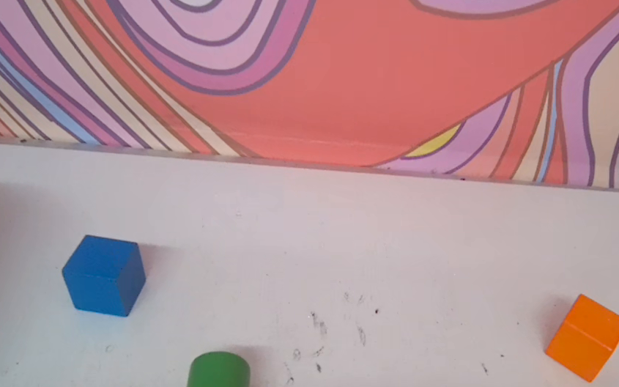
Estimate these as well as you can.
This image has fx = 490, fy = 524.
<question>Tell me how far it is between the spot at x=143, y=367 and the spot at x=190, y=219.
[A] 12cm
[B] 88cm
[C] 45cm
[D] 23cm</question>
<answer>[A]</answer>
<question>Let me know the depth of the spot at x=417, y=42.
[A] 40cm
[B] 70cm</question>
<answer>[A]</answer>
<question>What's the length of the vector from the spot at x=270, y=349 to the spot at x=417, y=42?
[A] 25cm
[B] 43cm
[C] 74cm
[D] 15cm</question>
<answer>[A]</answer>
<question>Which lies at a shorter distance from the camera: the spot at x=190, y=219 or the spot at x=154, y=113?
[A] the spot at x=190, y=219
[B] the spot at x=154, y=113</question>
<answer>[A]</answer>
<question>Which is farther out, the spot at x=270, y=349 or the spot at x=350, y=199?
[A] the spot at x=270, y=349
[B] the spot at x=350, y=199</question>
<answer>[B]</answer>
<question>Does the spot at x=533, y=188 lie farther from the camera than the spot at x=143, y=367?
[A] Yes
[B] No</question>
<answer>[A]</answer>
